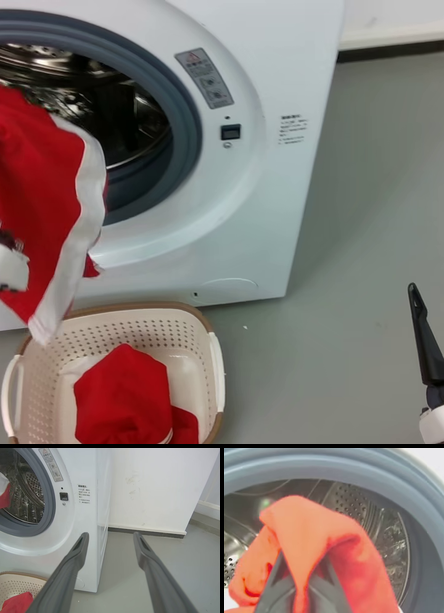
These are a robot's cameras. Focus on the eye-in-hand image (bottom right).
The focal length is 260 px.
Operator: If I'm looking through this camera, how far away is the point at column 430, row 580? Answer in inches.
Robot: 10.6 inches
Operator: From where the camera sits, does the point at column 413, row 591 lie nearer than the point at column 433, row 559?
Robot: nope
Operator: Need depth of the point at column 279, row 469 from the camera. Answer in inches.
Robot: 6.7 inches
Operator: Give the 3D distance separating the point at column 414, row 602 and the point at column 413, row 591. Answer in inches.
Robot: 0.5 inches
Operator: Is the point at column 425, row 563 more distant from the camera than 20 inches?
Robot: nope
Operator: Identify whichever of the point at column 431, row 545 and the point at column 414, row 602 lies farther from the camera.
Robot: the point at column 414, row 602
